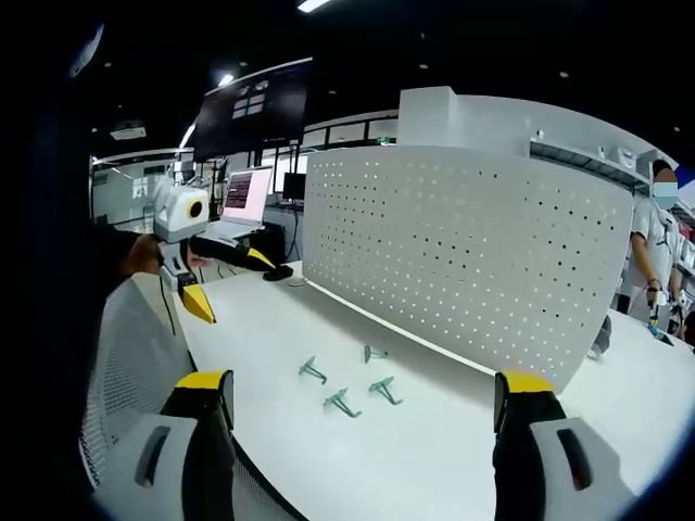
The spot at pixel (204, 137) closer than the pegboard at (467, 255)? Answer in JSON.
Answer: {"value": false}
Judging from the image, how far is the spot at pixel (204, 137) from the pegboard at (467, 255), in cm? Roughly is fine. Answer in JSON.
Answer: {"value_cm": 111}
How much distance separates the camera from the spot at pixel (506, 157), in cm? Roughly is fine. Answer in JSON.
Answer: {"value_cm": 27}
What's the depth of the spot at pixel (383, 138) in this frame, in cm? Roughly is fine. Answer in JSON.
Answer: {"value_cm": 357}
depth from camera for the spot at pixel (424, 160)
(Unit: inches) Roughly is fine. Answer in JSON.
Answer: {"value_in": 14}
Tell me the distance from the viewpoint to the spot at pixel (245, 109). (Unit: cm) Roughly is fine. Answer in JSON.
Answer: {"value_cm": 65}
